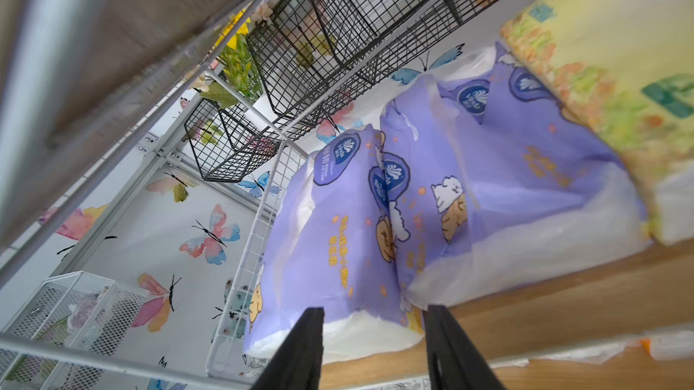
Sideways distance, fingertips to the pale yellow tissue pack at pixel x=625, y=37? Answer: 9.4 cm right.
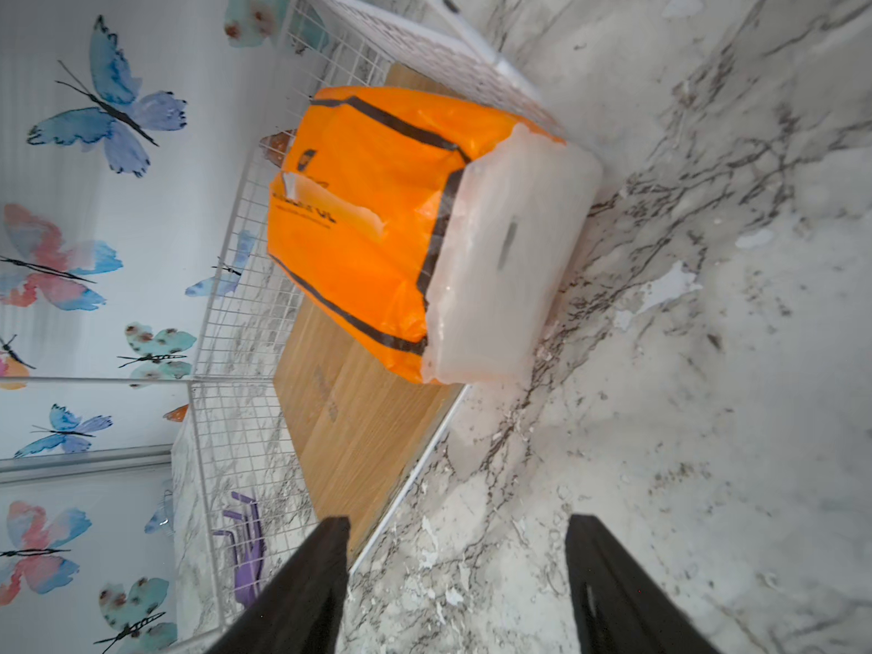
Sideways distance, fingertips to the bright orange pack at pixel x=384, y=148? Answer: 2.4 cm left.
